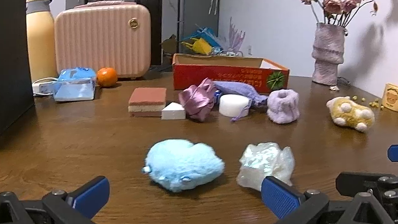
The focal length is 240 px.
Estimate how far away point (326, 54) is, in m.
0.771
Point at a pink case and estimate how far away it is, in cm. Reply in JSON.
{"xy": [102, 40], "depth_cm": 66.4}
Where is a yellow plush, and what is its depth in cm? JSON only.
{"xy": [350, 114], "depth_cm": 41.2}
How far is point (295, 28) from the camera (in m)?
1.353
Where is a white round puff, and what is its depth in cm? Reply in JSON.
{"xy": [233, 104], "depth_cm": 46.1}
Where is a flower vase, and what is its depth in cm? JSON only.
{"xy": [328, 53], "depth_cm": 76.3}
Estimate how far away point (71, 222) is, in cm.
7.1
